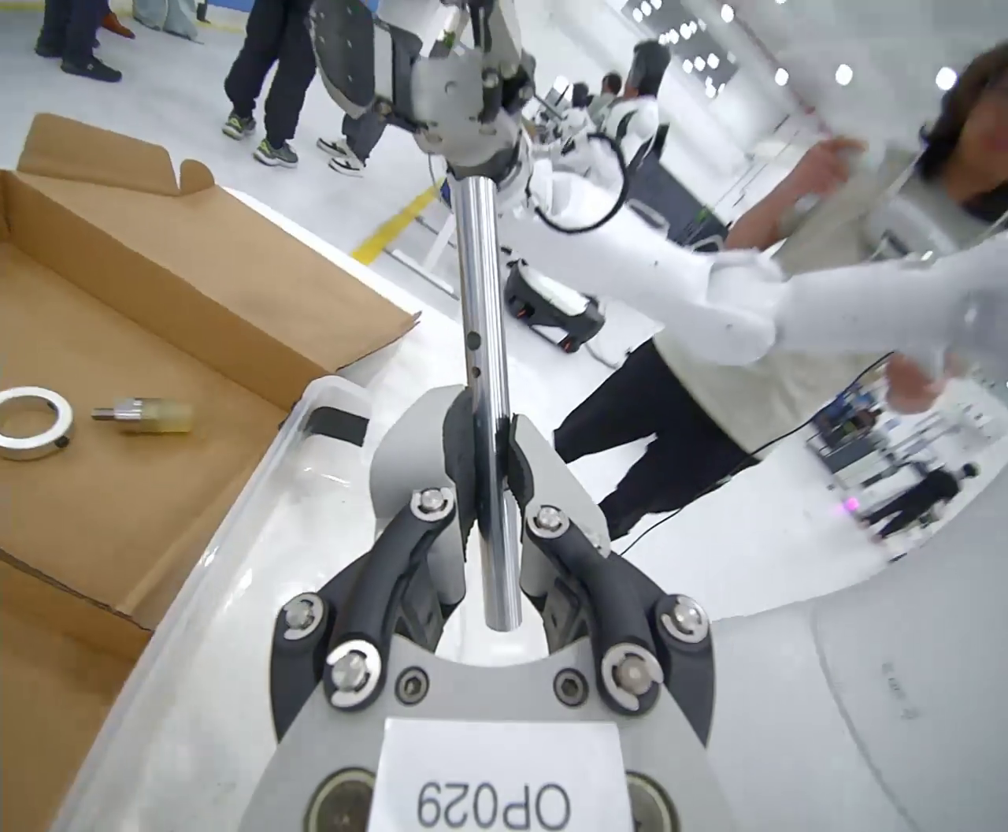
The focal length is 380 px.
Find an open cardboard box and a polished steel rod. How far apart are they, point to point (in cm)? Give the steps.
Open cardboard box: pixel (198, 260), depth ≈ 33.8 cm
Polished steel rod: pixel (480, 260), depth ≈ 12.0 cm
Offset in the image plane ≈ 28.8 cm
Depth offset = 33.8 - 12.0 = 21.8 cm
Distance = √(offset in the image plane² + depth offset²) = √(28.8² + 21.8²) = 36.1 cm
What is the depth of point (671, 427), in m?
0.80
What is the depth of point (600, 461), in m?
1.92
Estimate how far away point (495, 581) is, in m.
0.13
